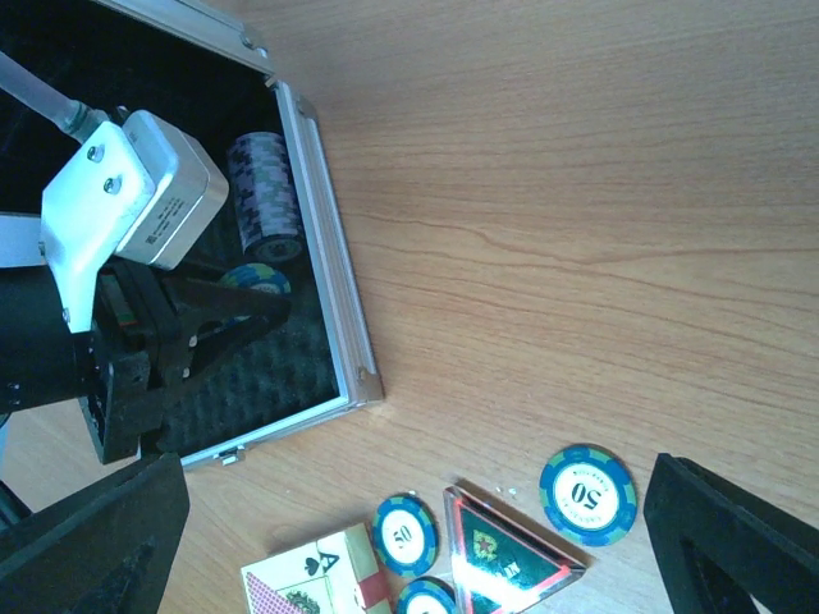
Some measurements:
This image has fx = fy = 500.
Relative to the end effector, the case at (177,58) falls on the left.
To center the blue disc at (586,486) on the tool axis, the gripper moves 7.1 cm to the right and 8.7 cm down.
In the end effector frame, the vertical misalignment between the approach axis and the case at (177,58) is 7.7 cm up.
